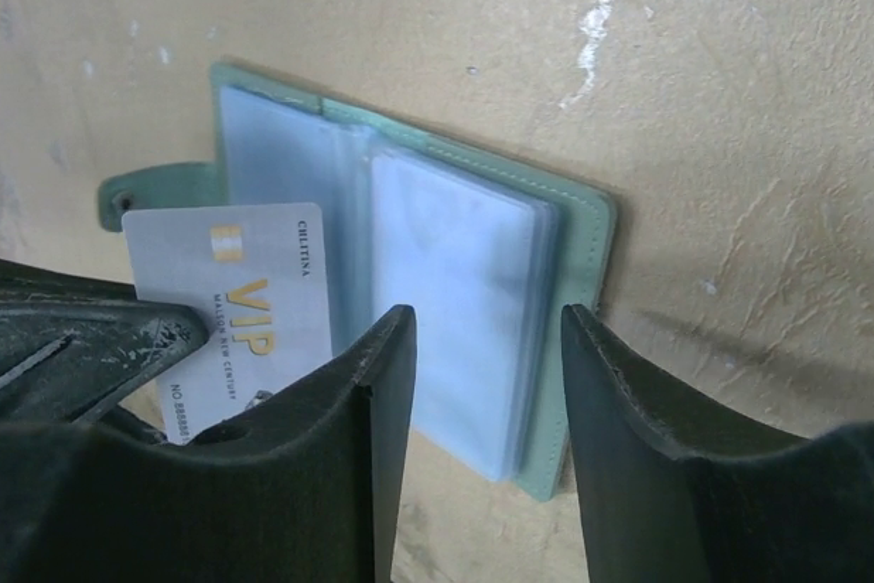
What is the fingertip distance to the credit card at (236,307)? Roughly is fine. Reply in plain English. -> The distance from the fingertips to the credit card at (236,307) is 85 millimetres.
